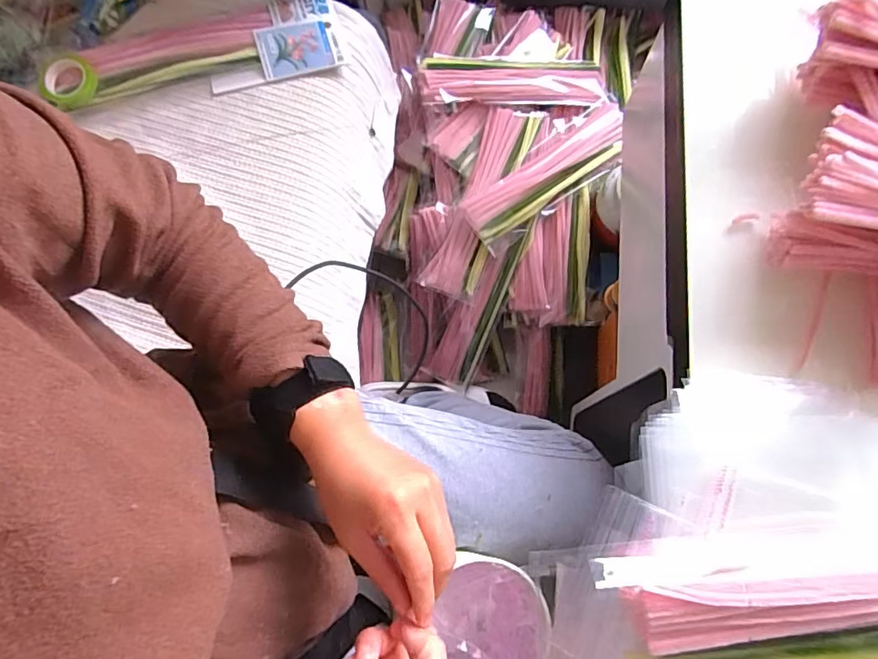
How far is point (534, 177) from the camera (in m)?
0.785
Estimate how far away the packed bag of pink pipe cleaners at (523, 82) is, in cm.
82.9
